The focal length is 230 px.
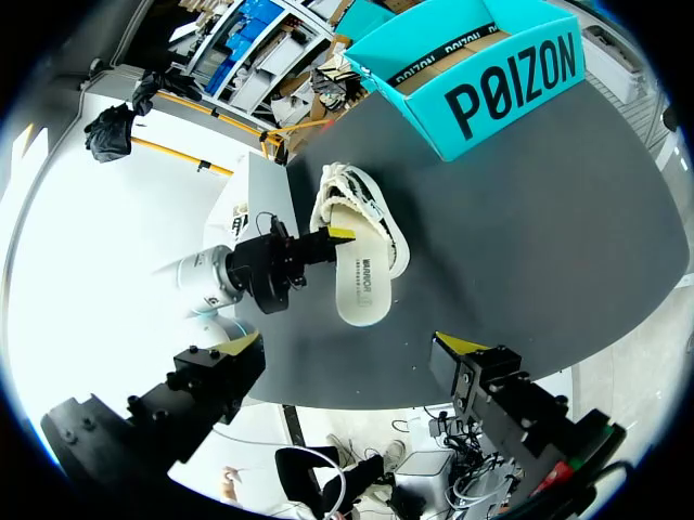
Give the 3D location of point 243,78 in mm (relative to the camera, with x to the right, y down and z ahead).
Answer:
(-954, -1623, 1410)

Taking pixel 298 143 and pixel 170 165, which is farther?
pixel 298 143

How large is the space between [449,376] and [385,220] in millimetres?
266

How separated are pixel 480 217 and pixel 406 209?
0.128 m

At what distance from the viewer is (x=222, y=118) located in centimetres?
150.1

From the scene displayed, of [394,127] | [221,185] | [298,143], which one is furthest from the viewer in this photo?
[298,143]

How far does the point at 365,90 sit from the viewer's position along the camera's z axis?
140.0 centimetres

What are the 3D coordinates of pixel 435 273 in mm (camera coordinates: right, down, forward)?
(126, 22, 319)

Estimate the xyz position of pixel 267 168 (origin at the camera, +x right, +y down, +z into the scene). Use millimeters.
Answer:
(-234, -257, 589)

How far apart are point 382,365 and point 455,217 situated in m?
0.263

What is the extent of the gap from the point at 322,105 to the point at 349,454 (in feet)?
9.487

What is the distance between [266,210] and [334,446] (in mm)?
1687

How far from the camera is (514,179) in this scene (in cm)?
25.4

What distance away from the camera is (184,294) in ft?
0.908

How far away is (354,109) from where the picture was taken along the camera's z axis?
0.516 metres

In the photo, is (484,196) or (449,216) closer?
(484,196)

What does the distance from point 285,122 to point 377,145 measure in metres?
2.325

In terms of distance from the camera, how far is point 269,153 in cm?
205.7

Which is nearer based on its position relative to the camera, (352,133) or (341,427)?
(352,133)

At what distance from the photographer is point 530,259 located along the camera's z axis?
230mm

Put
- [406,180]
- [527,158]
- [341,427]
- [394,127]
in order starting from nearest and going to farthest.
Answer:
1. [527,158]
2. [406,180]
3. [394,127]
4. [341,427]

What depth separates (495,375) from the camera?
6.0 cm

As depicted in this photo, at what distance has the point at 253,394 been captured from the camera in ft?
1.962
